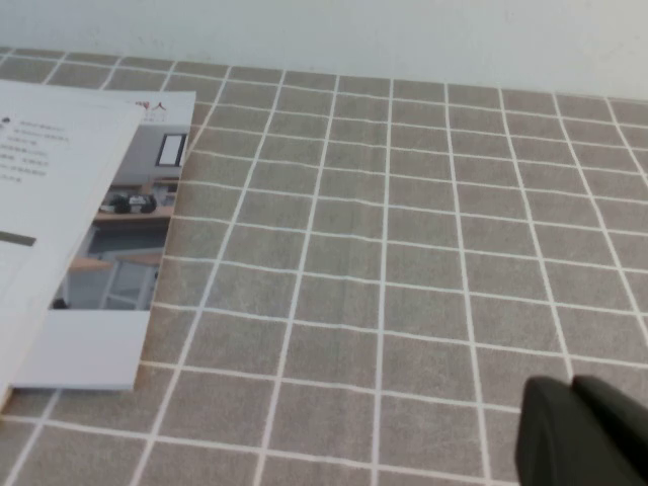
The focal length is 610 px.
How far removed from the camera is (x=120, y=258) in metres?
0.327

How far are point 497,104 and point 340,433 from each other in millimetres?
365

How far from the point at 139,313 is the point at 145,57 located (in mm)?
320

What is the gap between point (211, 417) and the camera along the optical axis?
0.272 meters

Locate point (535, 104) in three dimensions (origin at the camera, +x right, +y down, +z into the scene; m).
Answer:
(0.186, -0.133, 0.541)

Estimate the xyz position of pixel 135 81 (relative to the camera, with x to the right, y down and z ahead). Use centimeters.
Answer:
(-15.1, -14.1, 50.0)

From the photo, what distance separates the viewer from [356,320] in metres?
0.326

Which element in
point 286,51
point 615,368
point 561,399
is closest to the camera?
point 561,399

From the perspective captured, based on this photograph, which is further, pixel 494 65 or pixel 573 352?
pixel 494 65

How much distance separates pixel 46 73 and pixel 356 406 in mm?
383

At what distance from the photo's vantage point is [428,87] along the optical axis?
21.53 inches

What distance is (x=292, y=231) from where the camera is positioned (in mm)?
378

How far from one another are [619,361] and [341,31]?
1.165 ft

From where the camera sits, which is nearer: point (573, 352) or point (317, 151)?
point (573, 352)

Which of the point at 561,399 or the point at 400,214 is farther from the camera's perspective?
the point at 400,214

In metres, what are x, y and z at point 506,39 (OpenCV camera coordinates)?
(0.161, -0.189, 0.540)

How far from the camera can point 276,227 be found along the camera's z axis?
0.380m

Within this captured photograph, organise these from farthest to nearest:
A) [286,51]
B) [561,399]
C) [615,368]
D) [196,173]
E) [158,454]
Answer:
[286,51] → [196,173] → [615,368] → [158,454] → [561,399]

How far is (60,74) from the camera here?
49.7 cm

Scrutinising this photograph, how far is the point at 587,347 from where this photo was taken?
13.01 inches

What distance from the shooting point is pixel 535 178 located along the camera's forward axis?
452 mm

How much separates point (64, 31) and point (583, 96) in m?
0.466

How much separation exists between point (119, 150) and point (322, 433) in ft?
0.773
